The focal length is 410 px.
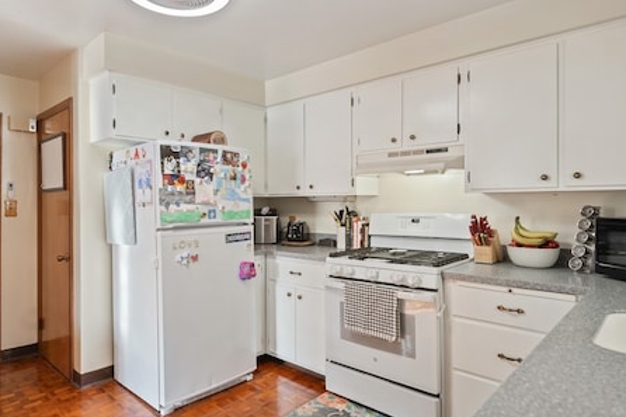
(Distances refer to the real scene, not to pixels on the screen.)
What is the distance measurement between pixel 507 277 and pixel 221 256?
1690 mm

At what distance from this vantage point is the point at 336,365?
106 inches

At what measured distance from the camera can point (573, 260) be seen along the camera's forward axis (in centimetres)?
242

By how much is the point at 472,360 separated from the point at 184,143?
2.07 m

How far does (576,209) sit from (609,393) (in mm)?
1980

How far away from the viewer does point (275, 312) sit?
3181 millimetres

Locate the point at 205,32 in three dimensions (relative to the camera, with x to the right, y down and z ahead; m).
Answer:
(-0.71, -1.15, 2.60)

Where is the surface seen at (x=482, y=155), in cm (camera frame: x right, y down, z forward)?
(100, -32, 258)

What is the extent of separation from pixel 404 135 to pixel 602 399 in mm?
2215

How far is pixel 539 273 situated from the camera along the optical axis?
234 centimetres

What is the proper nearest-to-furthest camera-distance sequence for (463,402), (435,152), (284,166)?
1. (463,402)
2. (435,152)
3. (284,166)

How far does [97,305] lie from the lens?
278 cm

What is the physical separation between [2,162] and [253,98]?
2.16m

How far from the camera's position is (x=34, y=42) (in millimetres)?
2552

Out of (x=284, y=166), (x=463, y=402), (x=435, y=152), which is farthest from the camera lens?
(x=284, y=166)

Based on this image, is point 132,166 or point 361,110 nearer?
point 132,166

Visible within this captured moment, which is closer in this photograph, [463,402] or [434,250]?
[463,402]

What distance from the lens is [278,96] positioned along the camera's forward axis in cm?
357

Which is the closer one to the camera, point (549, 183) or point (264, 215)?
point (549, 183)

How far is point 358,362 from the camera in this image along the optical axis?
259 cm

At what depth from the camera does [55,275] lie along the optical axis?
3.02m

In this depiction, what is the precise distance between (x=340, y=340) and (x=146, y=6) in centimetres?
221

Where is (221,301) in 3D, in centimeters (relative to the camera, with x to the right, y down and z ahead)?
(-63, 63, 270)
